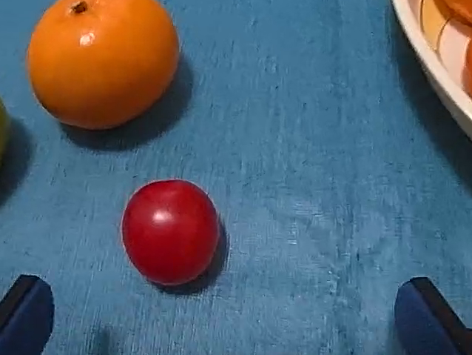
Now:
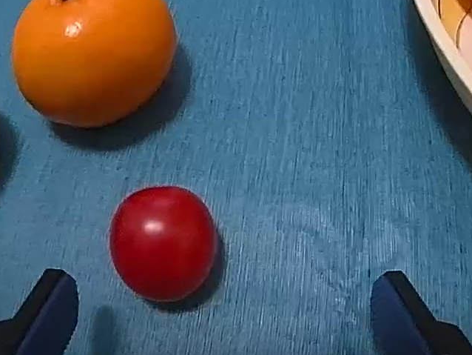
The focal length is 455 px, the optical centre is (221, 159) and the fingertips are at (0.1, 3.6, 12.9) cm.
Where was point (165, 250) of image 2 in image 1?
[172, 238]
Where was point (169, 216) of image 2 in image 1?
[176, 208]
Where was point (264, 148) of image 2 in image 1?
[260, 148]
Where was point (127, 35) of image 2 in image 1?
[135, 45]
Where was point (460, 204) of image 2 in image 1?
[440, 195]
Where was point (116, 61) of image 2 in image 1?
[124, 68]
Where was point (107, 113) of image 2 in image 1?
[116, 116]
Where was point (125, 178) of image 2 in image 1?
[133, 177]
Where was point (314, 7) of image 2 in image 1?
[305, 17]
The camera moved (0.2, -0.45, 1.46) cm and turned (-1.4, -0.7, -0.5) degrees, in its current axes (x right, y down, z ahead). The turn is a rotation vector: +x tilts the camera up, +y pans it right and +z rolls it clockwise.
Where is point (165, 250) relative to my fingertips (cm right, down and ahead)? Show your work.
In image 1: (172, 238)
Lens distortion: small
With the camera's turn undone = (172, 238) rotated by (1.4, 0.7, 0.5) degrees = (177, 226)
Shift in y = 226 - 250 = -24 px
Pixels from centre = 226 - 159 = 67 px
Depth = (focal length * move down - pixels from centre * move ahead) / shift = (455 * (-0.45) - 67 * 1.46) / (-24) = (-204.75 - 97.82) / (-24) = -302.57 / (-24) = 12.6 cm
Right of the camera = (x - centre x) * depth / focal length = (165 - 221) * 12.6 / 455 = -1.6 cm
Down from the camera = (y - centre y) * depth / focal length = (250 - 159) * 12.6 / 455 = 2.5 cm
Offset = (right, down, depth) - fingertips = (-1.6, 2.5, 12.6) - (0.1, 3.6, 12.9) = (-1.7, -1.1, -0.3) cm
Is that point where the fingertips would close? maybe
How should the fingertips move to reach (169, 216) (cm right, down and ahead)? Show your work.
In image 1: (176, 208)
Lens distortion: small
With the camera's turn undone = (176, 208) rotated by (1.4, 0.7, 0.5) degrees = (181, 196)
Shift in y = 196 - 216 = -20 px
Pixels from centre = 196 - 159 = 37 px
Depth = (focal length * move down - pixels from centre * move ahead) / shift = (455 * (-0.45) - 37 * 1.46) / (-20) = (-204.75 - 54.02) / (-20) = -258.77 / (-20) = 12.9 cm
Right of the camera = (x - centre x) * depth / focal length = (169 - 221) * 12.9 / 455 = -1.5 cm
Down from the camera = (y - centre y) * depth / focal length = (216 - 159) * 12.9 / 455 = 1.6 cm
Offset = (right, down, depth) - fingertips = (-1.5, 1.6, 12.9) - (0.1, 3.6, 12.9) = (-1.6, -2.0, 0.0) cm
Is that point where the fingertips would close? no
